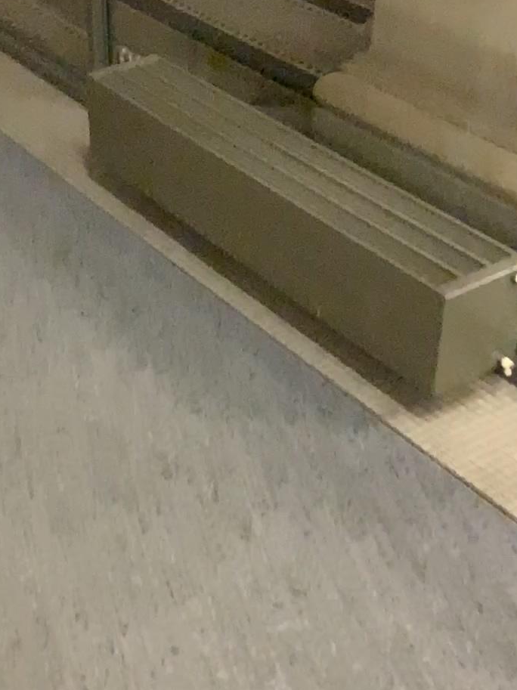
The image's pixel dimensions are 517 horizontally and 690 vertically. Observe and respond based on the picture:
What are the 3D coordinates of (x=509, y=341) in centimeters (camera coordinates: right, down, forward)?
(46, -1, 226)

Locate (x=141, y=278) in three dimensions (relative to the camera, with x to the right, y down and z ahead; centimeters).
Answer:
(-25, -14, 257)

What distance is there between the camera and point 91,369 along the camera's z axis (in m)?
2.29

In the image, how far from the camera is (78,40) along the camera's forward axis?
3190 mm

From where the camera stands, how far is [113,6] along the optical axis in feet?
12.9

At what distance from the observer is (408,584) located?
6.07 feet

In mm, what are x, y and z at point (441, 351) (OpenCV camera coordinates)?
(317, 13, 2126)

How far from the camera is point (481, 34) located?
2.67 meters

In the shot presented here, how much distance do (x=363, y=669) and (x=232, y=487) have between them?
0.43 m

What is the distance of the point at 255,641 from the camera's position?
174 centimetres

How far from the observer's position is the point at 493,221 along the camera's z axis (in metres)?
2.65

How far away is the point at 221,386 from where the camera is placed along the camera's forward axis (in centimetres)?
226

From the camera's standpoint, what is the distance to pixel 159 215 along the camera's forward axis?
2.74m

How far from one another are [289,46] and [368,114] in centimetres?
92
